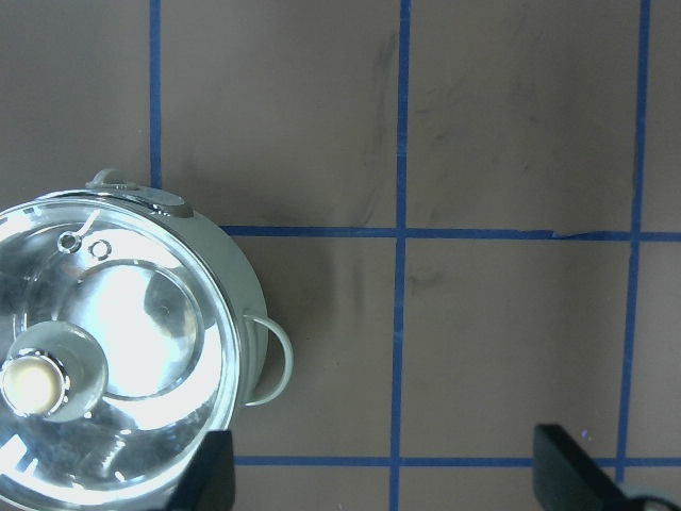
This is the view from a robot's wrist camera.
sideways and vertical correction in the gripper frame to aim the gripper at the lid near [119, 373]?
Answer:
Left by 0.208 m / down by 0.069 m.
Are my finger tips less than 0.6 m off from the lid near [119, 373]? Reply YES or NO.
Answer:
YES.
